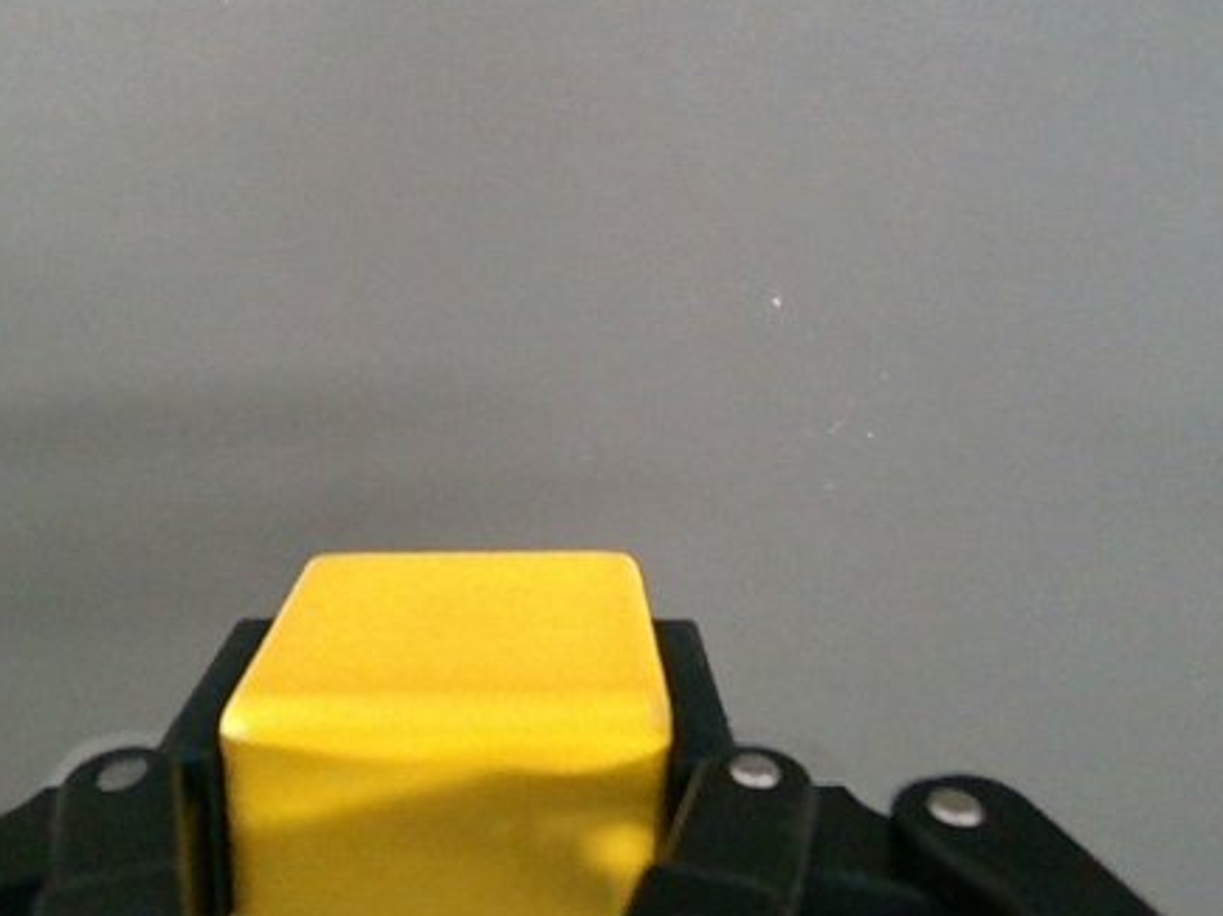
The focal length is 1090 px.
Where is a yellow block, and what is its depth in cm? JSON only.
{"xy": [446, 722], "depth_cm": 11.9}
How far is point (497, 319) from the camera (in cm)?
54.5
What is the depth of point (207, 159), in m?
0.530
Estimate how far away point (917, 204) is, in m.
0.526
